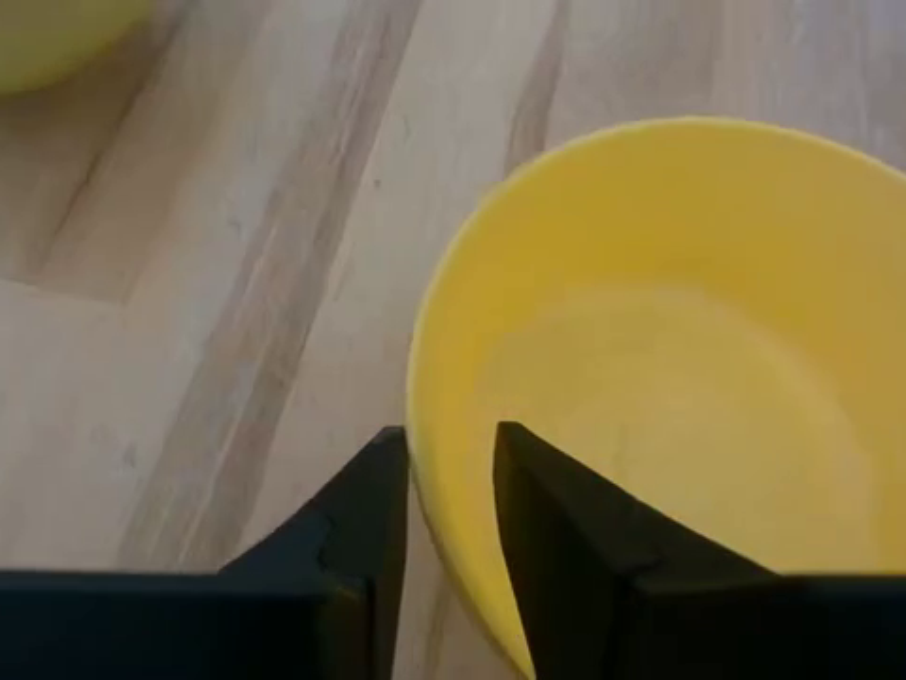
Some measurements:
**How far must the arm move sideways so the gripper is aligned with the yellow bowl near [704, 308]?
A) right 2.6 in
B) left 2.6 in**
A

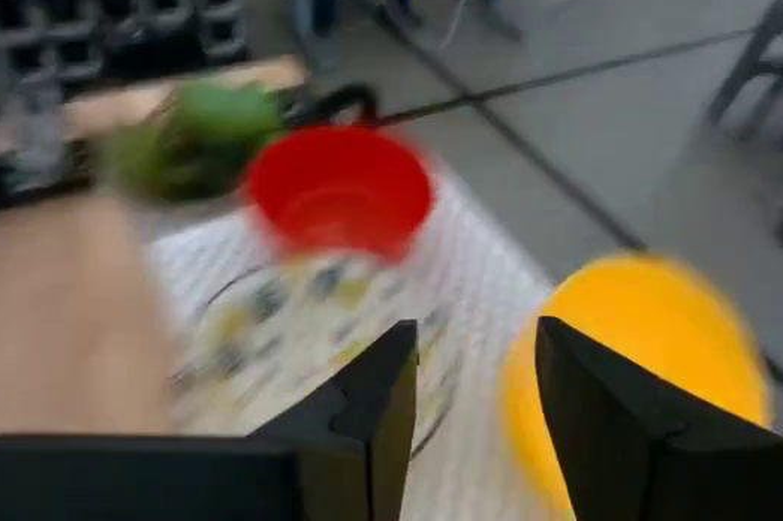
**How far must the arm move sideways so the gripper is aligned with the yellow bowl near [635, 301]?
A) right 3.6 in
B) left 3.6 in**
A

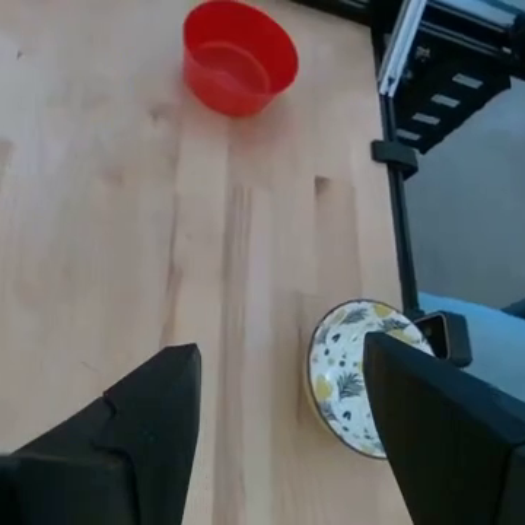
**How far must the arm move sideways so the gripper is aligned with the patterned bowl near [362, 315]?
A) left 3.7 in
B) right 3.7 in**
B

